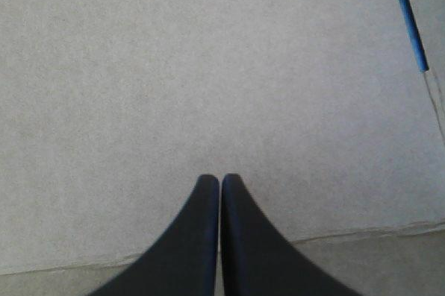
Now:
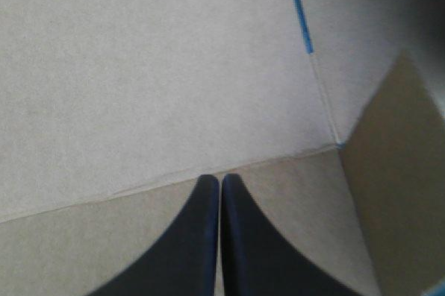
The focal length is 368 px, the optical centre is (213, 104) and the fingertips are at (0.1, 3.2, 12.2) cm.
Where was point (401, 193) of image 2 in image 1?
out of view
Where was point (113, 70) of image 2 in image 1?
[130, 83]
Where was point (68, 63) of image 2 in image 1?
[73, 71]
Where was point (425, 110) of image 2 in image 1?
out of view
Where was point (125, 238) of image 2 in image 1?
out of view
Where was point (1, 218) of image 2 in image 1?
out of view
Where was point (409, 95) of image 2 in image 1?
out of view
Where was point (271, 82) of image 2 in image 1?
[360, 112]
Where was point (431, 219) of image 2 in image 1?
out of view
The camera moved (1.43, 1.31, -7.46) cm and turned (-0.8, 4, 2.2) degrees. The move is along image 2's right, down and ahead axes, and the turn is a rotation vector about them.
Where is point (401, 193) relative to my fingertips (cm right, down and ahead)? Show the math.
In image 1: out of view, so can't triangulate
Depth ~ 16.0 cm
Right of the camera = (x - centre x) * depth / focal length = (401 - 213) * 16.0 / 368 = 8.2 cm
Down from the camera = (y - centre y) * depth / focal length = (193 - 104) * 16.0 / 368 = 3.9 cm
Offset = (right, down, depth) - fingertips = (8.2, 3.9, 16.0) - (0.1, 3.2, 12.2) = (8.1, 0.7, 3.8) cm
If I closed now, would that point be between the fingertips? no
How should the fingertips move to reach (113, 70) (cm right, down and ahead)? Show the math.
In image 1: (130, 83)
Lens distortion: small
With the camera's turn undone = (130, 83) rotated by (0.8, -4, -2.2) degrees = (102, 81)
Parallax in x = 102 - 113 = -11 px
Pixels from centre = 102 - 213 = -111 px
Depth = (focal length * move right - pixels from centre * move ahead) / parallax = (368 * 1.43 - (-111) * (-7.46)) / (-11) = (526.24 - 828.06) / (-11) = -301.82 / (-11) = 27.4 cm
Right of the camera = (x - centre x) * depth / focal length = (113 - 213) * 27.4 / 368 = -7.4 cm
Down from the camera = (y - centre y) * depth / focal length = (70 - 104) * 27.4 / 368 = -2.5 cm
Offset = (right, down, depth) - fingertips = (-7.4, -2.5, 27.4) - (0.1, 3.2, 12.2) = (-7.5, -5.7, 15.2) cm
If I closed now, would that point be between the fingertips? no
